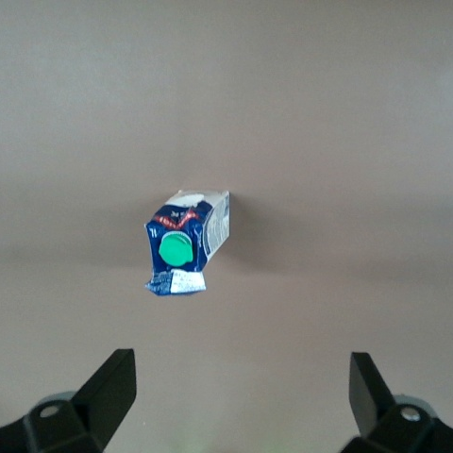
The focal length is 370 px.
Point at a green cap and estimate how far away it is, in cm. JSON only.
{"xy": [176, 244], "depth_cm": 36.0}
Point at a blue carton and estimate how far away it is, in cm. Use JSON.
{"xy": [189, 226], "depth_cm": 37.2}
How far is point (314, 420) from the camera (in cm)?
65.3
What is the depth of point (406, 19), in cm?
47.1
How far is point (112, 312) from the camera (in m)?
0.603
